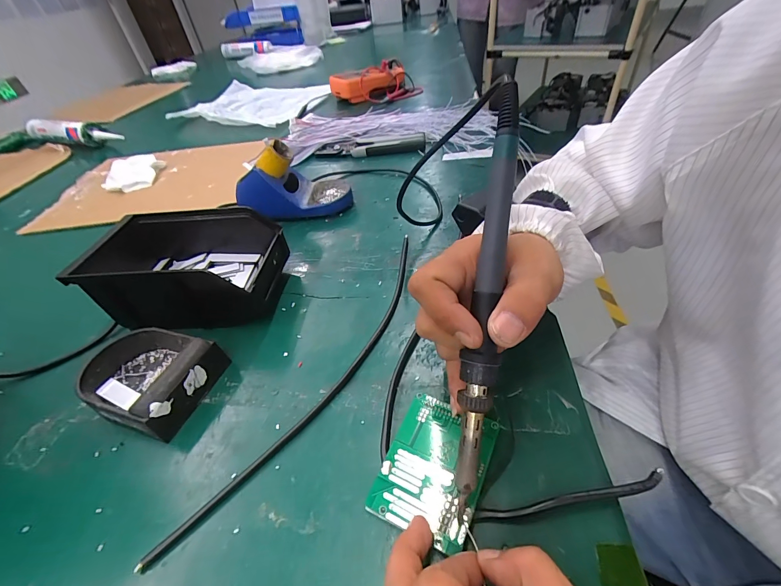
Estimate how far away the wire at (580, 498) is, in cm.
19.9
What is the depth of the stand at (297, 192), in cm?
47.2
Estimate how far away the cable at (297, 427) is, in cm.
29.5
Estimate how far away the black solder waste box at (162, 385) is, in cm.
28.8
